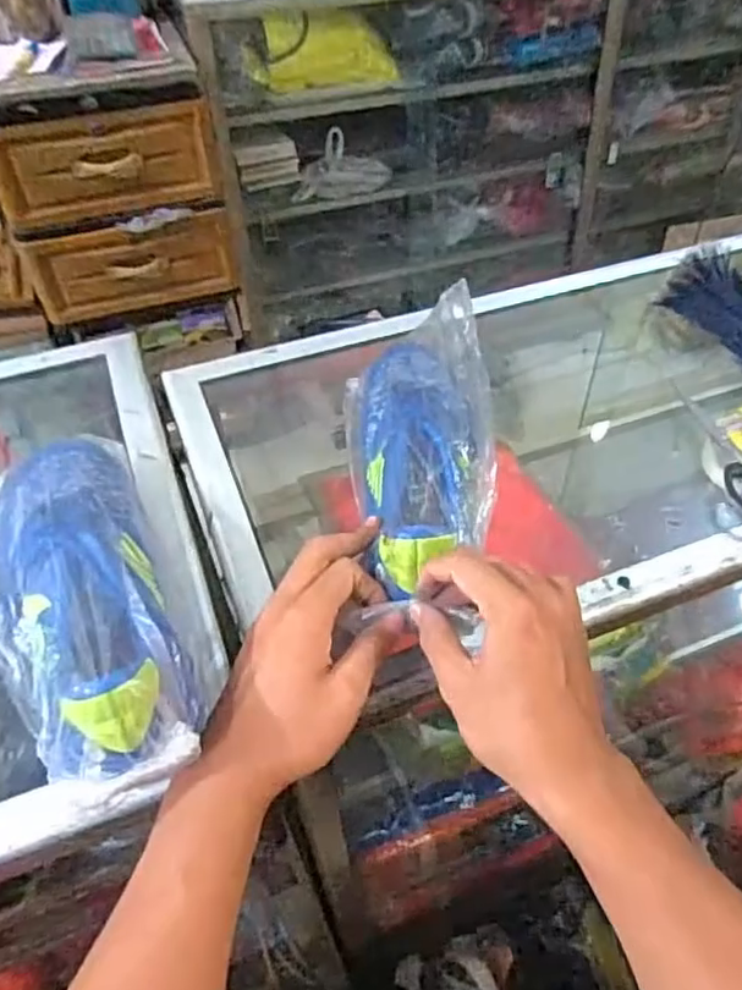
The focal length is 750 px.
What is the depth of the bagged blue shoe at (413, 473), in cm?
53.4
